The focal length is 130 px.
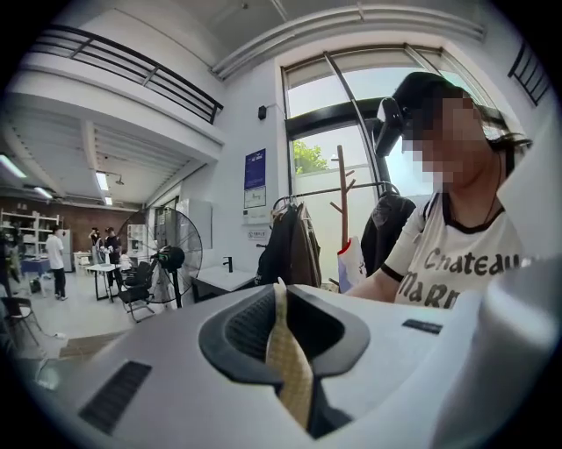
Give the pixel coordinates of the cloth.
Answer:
(287, 359)

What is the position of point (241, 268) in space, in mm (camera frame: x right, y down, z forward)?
(-431, 535, 1475)

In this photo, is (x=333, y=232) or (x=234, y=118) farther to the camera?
(x=234, y=118)

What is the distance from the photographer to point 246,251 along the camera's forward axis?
4.762ft

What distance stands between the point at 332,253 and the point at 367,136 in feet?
4.30

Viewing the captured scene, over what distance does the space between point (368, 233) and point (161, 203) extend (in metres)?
5.01

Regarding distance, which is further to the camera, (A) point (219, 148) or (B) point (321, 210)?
(A) point (219, 148)

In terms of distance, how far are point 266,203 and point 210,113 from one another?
7.130 feet

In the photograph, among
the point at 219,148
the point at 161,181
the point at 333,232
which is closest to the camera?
the point at 333,232

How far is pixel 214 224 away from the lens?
176.3 cm

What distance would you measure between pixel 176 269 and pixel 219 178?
1.37 m

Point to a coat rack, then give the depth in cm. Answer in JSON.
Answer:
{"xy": [342, 210], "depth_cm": 67.0}

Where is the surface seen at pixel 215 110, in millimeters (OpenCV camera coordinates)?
(-1183, -2124, 1899)

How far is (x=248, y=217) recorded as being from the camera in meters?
1.44

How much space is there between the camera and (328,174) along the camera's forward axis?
1.41m

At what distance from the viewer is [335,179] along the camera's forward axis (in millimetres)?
1373

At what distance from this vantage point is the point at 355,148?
1.27m

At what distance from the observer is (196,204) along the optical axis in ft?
5.36

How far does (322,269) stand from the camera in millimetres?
1375
